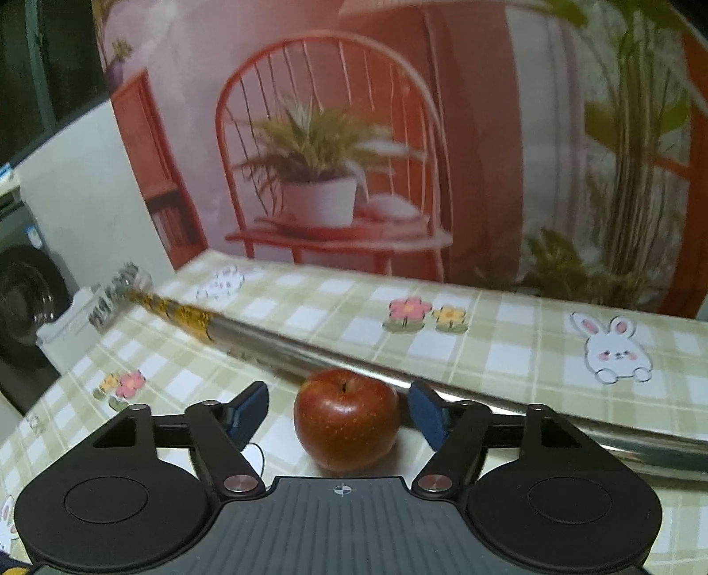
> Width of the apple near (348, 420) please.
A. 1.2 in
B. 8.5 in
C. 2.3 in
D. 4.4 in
C
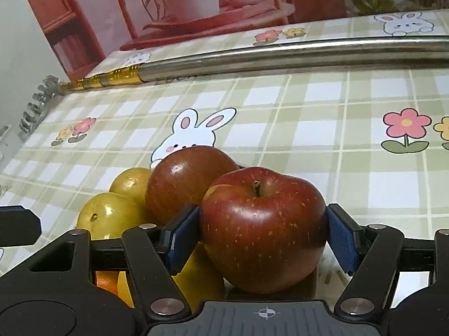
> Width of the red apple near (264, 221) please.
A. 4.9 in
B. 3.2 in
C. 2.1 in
C
